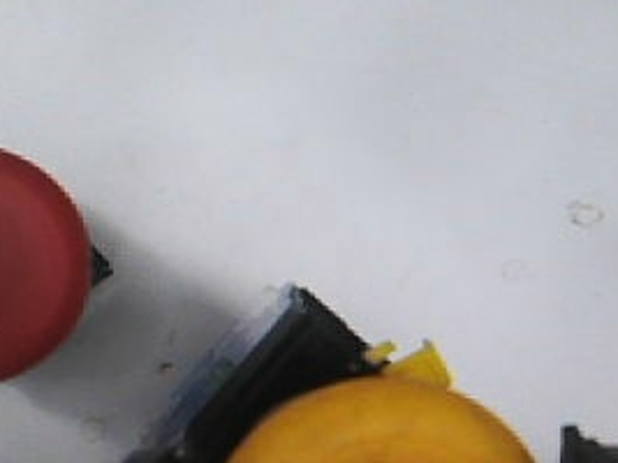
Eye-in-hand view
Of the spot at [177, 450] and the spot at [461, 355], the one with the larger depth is the spot at [461, 355].
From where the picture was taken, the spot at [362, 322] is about 264 millimeters away.
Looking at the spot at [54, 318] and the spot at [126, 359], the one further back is the spot at [126, 359].
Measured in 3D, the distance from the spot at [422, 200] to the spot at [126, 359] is 78 millimeters.
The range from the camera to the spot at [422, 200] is 268 millimeters.
